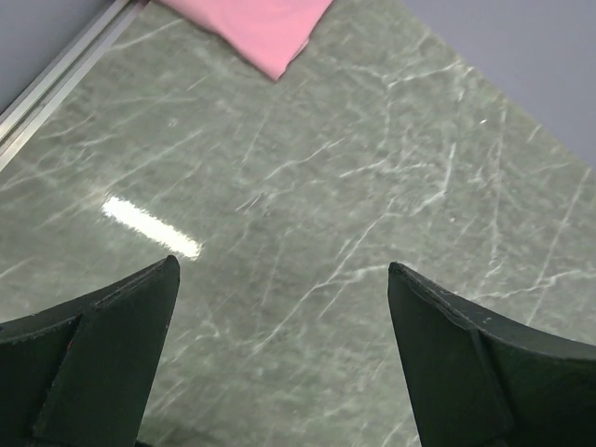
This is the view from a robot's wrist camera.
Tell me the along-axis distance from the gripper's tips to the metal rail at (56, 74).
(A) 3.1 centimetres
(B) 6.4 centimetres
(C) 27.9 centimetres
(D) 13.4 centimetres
(C)
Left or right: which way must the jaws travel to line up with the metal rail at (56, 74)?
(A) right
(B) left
(B)
